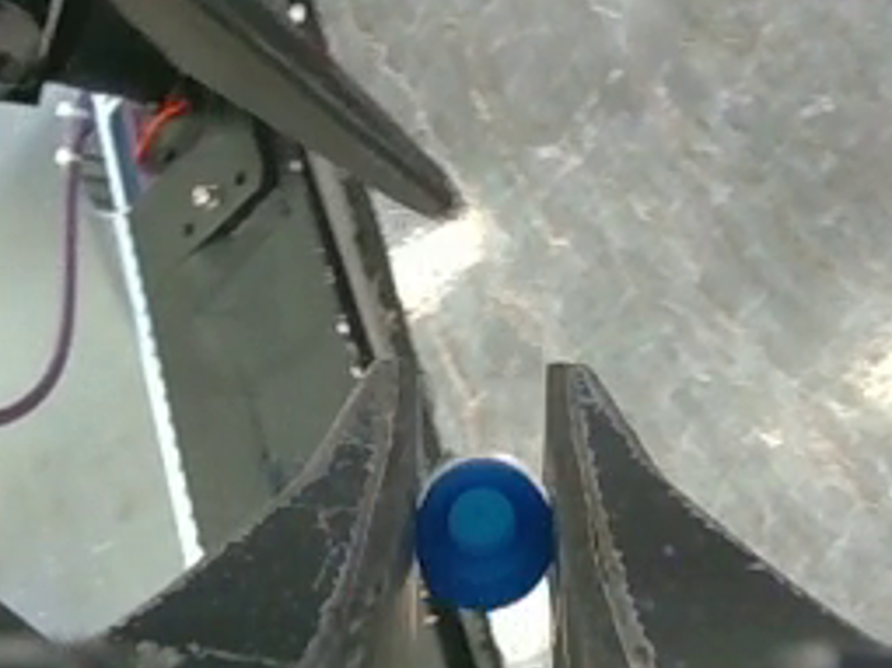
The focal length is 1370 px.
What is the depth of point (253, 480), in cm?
54.2
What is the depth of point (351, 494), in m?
0.104
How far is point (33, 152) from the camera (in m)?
0.717
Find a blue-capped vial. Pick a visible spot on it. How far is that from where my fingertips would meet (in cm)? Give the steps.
Where the fingertips would meet: pixel (489, 401), depth ≈ 14.9 cm
Blue-capped vial: pixel (487, 519), depth ≈ 12.4 cm
Forward = object depth - fingertip depth = 12.4 - 14.9 = -2.5 cm
Right of the fingertips ≈ 0.0 cm
Down from the fingertips ≈ 0.7 cm
Distance = sqrt(forward^2 + right^2 + down^2) = sqrt((-2.5)^2 + 0.0^2 + 0.7^2) = 2.6 cm
